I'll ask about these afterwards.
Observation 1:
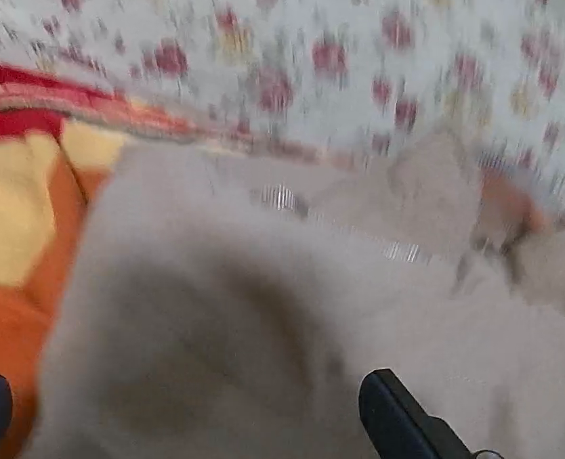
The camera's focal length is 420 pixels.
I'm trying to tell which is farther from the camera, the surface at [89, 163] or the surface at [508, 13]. surface at [508, 13]
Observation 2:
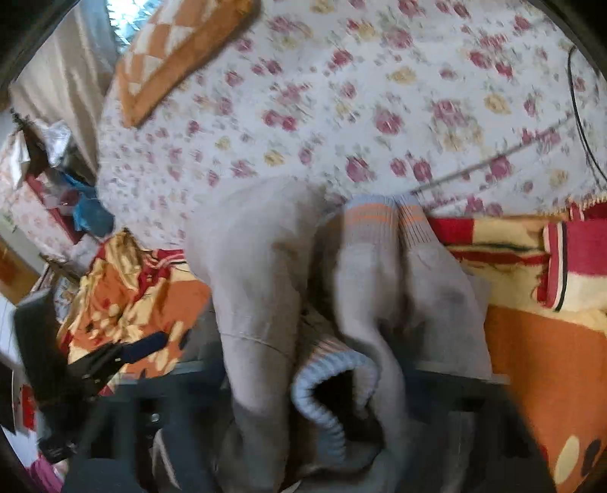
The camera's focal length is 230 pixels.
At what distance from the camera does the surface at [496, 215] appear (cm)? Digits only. 18.2
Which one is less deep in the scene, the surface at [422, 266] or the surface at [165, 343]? surface at [422, 266]
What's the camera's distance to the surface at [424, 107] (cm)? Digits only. 16.8
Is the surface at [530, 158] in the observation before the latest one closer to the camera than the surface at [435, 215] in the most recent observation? no
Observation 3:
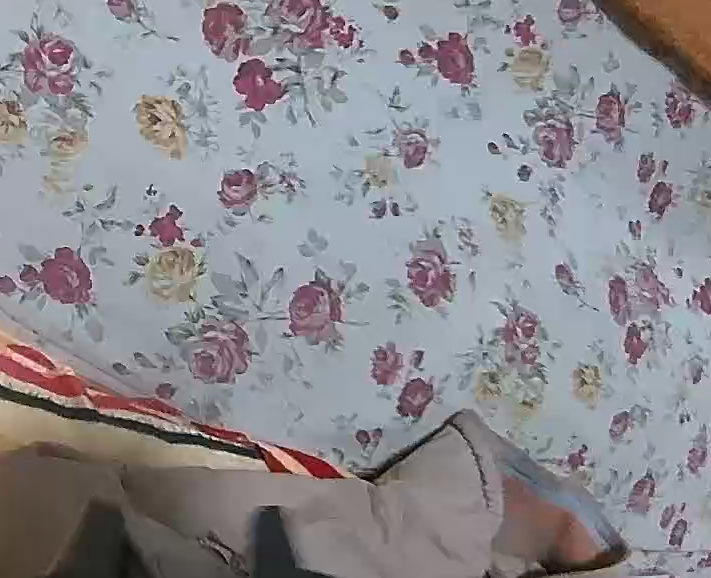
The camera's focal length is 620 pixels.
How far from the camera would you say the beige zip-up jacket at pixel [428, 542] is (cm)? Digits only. 26.3
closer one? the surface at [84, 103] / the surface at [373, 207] surface at [84, 103]
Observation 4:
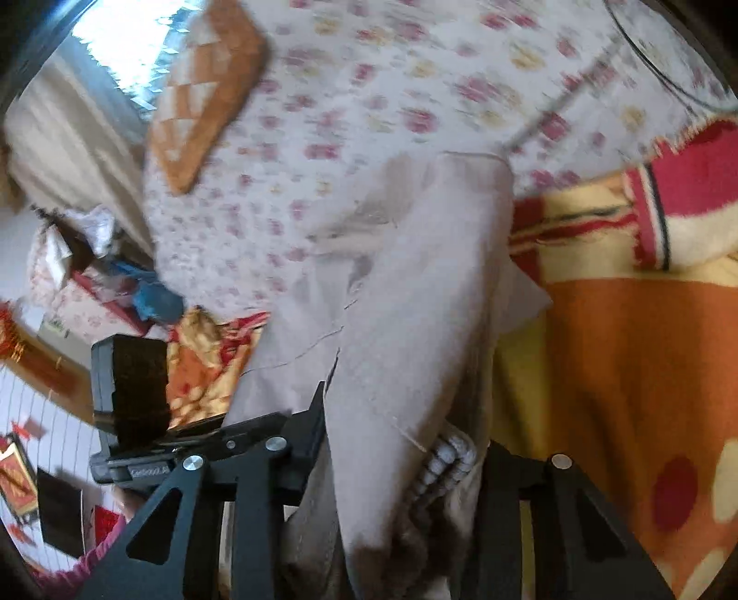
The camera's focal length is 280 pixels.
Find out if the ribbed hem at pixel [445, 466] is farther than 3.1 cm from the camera yes
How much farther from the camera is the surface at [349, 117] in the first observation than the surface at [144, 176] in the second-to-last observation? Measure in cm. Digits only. 4.5
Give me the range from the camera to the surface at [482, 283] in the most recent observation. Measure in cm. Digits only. 7.8
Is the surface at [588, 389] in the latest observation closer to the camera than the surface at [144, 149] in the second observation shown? yes
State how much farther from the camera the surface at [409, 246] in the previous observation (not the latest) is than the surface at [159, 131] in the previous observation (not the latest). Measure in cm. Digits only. 4.1
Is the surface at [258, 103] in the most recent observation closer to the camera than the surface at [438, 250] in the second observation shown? no
